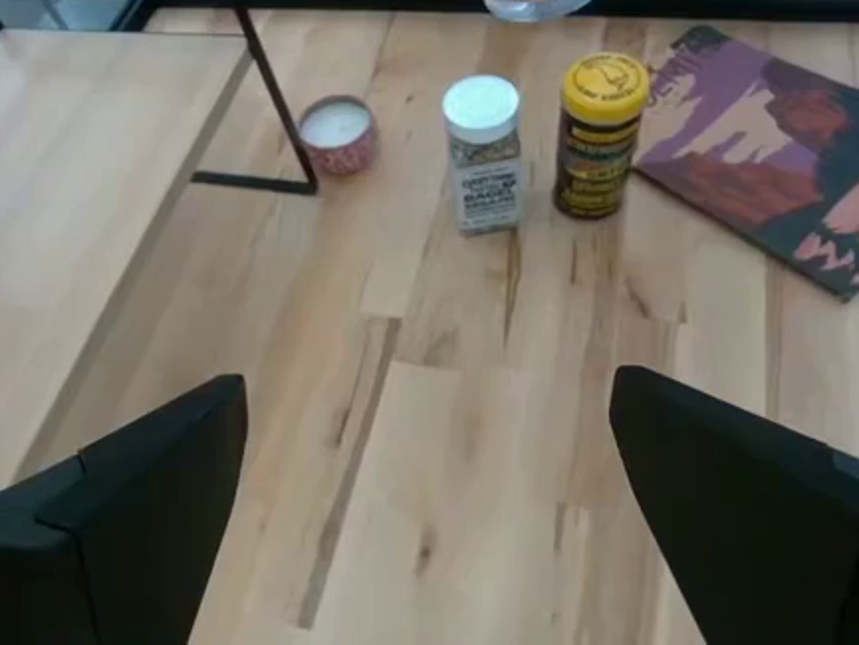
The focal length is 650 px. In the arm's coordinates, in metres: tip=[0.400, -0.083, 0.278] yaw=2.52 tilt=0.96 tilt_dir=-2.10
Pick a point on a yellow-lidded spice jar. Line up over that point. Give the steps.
Yellow-lidded spice jar: at (606, 78)
Where the gripper would land: (469, 627)
Error right in the picture ≈ 0.102 m
Error up in the picture ≈ 0.266 m
Picture right, in the arm's axes = (cos(yaw), sin(yaw)) = (cos(2.52), sin(2.52)) = (-0.813, 0.582)
Picture up, in the arm's axes = (-sin(yaw), cos(yaw)) = (-0.582, -0.813)
Move = error right · picture right + error up · picture up = 0.102 · (-0.813, 0.582) + 0.266 · (-0.582, -0.813) = (-0.238, -0.157) m
Target = tip + move = (0.400, -0.083) + (-0.238, -0.157) = (0.162, -0.240) m
Length of the move = √((-0.238)² + (-0.157)²) = 0.285 m
Already lined up (within 0.02 m)? 0.285 ≥ 0.02, so no
